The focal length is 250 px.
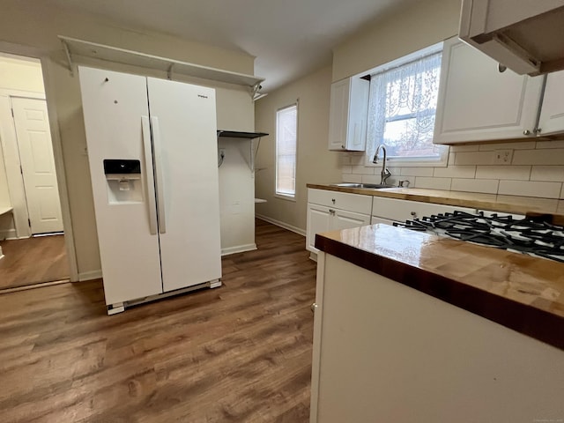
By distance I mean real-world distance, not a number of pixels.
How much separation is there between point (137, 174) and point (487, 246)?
7.00ft

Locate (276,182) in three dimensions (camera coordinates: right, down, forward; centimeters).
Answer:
(-11, -56, 496)

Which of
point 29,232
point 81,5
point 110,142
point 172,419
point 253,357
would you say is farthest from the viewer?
point 29,232

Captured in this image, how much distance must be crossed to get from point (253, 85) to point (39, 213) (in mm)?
3833

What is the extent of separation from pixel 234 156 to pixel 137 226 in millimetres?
1631

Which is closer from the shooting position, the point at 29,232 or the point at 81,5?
the point at 81,5

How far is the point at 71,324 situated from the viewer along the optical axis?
1.84 m

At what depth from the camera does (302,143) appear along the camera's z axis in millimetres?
4137

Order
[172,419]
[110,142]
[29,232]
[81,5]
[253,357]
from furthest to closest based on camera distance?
[29,232] > [81,5] > [110,142] > [253,357] > [172,419]

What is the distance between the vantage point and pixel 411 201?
184 centimetres

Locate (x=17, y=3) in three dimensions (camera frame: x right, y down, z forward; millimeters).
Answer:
(-2211, -1733, 2117)

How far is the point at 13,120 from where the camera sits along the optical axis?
3645mm

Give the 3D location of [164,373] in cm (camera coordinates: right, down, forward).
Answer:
(-66, 91, 143)

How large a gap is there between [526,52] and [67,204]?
127 inches

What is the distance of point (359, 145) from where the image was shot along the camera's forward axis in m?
2.97

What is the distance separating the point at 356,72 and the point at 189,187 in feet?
7.08

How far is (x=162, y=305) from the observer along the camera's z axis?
2125 millimetres

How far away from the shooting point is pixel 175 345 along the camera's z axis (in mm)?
1644

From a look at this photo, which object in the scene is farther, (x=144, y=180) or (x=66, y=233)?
(x=66, y=233)

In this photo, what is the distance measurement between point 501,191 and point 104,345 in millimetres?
2975

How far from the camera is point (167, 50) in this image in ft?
8.87

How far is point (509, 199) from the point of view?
1619 millimetres

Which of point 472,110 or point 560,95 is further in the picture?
point 472,110
